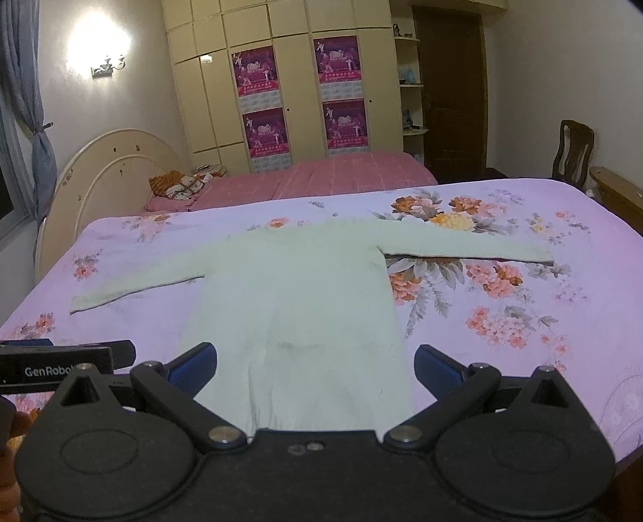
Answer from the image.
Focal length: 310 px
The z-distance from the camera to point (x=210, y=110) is 256.4 cm.
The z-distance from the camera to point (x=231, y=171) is 290.6 cm.
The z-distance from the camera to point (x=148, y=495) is 3.3 cm.
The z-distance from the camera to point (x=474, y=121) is 306.0 cm.
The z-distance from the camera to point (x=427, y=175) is 175.8 cm.
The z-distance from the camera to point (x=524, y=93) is 228.6 cm.
